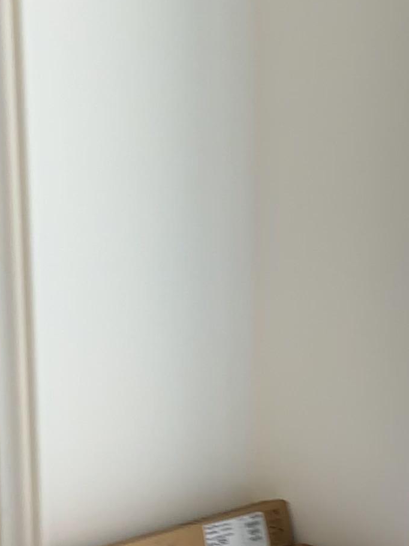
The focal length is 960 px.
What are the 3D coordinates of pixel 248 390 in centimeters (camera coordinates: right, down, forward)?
(8, 20, 161)

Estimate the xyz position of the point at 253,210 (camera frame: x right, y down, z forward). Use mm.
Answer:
(79, -102, 1590)

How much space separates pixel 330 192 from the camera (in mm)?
1505

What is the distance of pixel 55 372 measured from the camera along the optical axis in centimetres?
131

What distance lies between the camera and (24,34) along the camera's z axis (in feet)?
4.05

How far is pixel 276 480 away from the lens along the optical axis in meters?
1.61

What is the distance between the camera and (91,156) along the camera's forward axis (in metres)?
1.33

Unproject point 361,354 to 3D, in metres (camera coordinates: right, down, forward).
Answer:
(0.24, 0.13, 1.49)

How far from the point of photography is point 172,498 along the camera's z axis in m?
1.49

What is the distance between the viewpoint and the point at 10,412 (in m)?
1.25

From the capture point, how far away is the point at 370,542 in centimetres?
149

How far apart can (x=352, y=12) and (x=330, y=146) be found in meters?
0.20

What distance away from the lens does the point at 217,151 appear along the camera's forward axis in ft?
4.97
